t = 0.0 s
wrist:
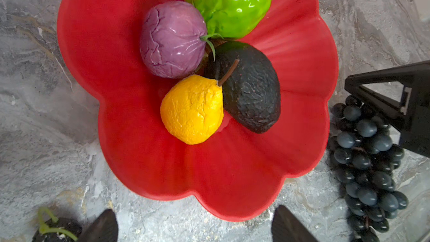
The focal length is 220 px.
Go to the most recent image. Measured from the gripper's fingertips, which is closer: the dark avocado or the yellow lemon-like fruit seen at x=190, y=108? the yellow lemon-like fruit
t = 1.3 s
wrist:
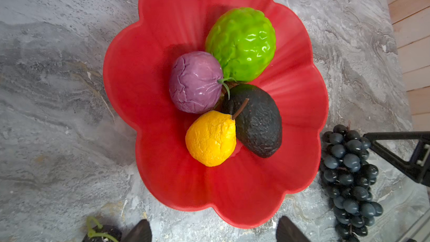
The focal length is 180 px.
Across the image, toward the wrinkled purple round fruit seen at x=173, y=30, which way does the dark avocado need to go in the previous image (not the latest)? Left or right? left
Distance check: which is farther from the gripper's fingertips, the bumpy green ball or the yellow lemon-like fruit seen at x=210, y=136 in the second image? the bumpy green ball
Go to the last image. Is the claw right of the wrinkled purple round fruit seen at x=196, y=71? yes
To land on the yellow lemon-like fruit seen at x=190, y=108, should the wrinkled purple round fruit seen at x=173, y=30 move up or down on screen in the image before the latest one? down
